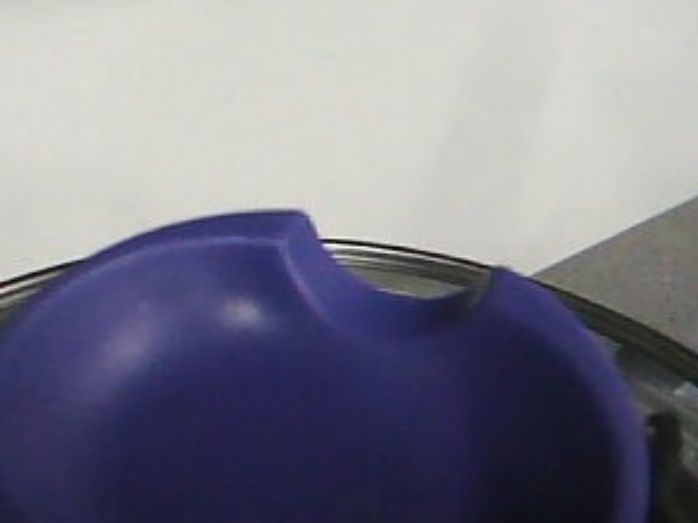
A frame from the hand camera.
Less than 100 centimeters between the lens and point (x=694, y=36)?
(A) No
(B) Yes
B
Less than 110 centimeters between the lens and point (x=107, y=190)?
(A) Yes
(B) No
A
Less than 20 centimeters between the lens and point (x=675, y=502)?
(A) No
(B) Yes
B
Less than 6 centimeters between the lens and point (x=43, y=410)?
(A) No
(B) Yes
A
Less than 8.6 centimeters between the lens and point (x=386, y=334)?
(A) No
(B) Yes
A
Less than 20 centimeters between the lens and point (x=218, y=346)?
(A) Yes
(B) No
A
